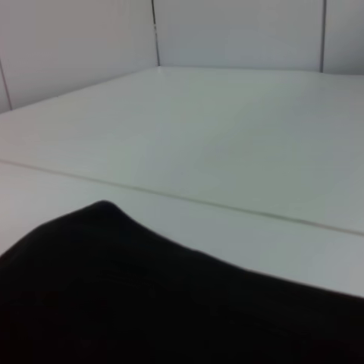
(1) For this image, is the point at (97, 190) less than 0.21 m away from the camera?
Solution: Nope
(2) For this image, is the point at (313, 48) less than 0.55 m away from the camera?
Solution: Nope
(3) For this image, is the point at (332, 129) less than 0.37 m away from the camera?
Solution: Nope
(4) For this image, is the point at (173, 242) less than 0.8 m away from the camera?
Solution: Yep
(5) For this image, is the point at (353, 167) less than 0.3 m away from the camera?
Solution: Nope
